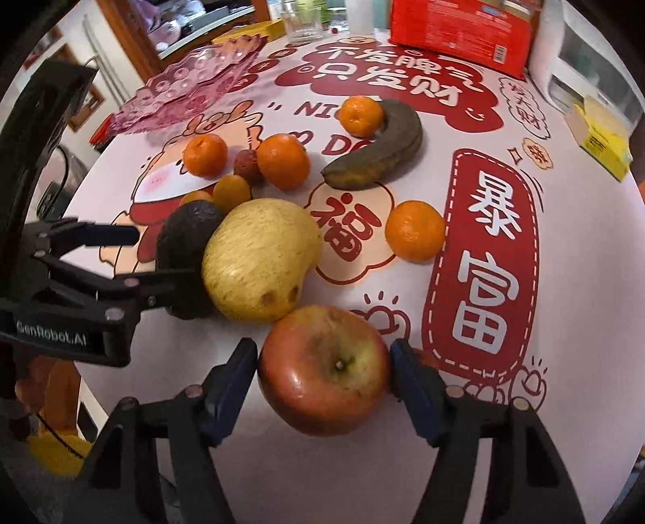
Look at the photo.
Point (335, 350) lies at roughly 99 millimetres from the camera.
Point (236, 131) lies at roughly 236 millimetres from the camera.
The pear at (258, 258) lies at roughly 106 millimetres from the camera.
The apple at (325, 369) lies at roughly 94 millimetres from the camera.
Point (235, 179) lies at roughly 172 millimetres from the camera.
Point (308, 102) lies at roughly 238 millimetres from the camera.
